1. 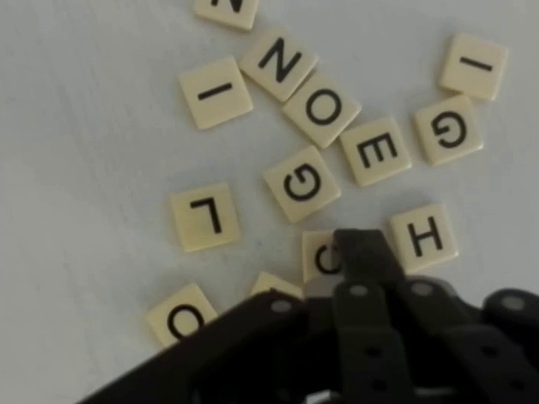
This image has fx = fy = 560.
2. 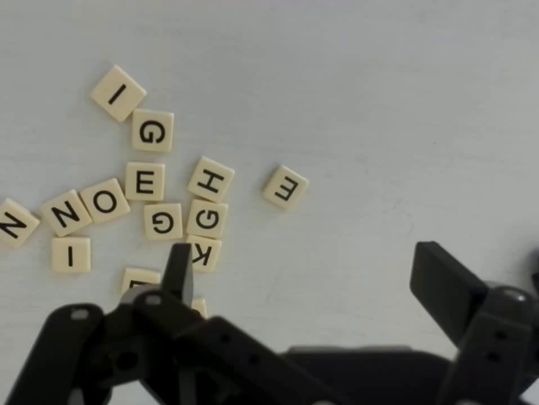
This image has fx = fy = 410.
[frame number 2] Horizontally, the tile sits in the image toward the left.
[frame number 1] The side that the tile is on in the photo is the right.
